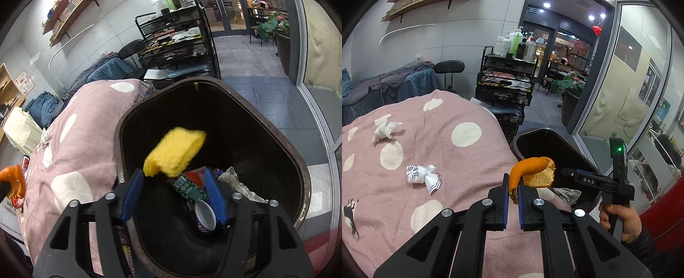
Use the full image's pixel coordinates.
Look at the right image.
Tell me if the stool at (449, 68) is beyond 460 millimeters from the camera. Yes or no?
Yes

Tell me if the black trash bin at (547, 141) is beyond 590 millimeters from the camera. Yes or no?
No

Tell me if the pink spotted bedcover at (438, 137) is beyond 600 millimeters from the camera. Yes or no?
No

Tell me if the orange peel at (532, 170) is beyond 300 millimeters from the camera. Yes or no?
No

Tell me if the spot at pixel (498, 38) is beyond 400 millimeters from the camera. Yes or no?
Yes

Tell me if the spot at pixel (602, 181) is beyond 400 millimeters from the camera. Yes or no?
No

